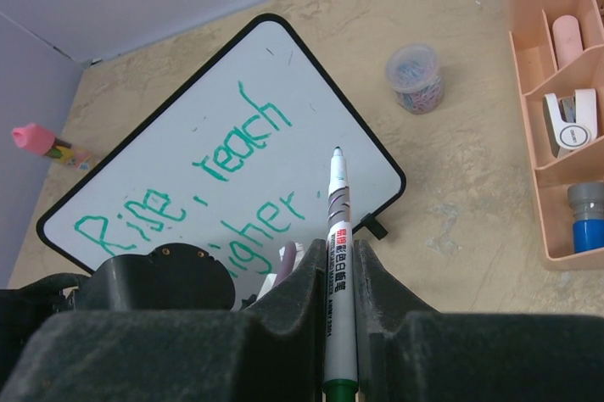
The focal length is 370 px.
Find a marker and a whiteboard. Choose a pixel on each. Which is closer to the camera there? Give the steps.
Marker: pixel (339, 364), depth ≈ 9.5 cm
Whiteboard: pixel (212, 180), depth ≈ 33.9 cm
Depths: 9.5 < 33.9
Closer: marker
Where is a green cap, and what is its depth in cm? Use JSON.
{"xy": [339, 388], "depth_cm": 9.1}
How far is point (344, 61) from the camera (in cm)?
51.3
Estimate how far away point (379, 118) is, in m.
0.46
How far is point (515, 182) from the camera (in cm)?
36.8
